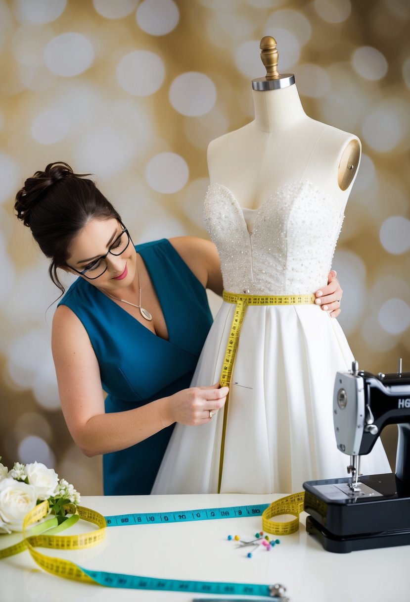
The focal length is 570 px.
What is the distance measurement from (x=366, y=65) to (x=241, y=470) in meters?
1.95

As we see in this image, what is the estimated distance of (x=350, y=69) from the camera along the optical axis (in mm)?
2590

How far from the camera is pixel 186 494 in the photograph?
1.54 meters

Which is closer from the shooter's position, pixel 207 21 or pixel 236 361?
pixel 236 361

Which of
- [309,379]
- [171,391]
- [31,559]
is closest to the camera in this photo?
[31,559]

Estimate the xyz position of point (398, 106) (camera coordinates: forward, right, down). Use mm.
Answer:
(2590, 878, -881)

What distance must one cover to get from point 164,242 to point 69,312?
44 centimetres

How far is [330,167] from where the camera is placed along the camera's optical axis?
153 cm

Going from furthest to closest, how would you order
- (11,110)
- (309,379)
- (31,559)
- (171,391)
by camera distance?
(11,110)
(171,391)
(309,379)
(31,559)

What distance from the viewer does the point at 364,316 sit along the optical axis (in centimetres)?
273

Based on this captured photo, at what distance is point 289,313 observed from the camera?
1552 mm

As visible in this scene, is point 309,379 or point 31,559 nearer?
point 31,559

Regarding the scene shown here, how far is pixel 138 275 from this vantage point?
1932 millimetres

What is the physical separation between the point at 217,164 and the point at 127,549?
3.70 ft

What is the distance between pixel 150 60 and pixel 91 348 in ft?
4.98

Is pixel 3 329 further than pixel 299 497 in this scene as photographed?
Yes

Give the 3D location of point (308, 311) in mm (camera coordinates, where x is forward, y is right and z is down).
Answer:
(1571, 285, 29)

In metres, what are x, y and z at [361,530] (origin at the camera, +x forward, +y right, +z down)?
(1.19, 0.33, 0.48)

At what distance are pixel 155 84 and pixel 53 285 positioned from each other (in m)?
1.04

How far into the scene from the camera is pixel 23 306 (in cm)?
263

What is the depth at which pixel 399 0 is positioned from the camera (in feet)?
8.42

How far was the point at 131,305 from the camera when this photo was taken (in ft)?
6.14

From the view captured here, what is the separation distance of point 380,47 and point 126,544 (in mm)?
2336
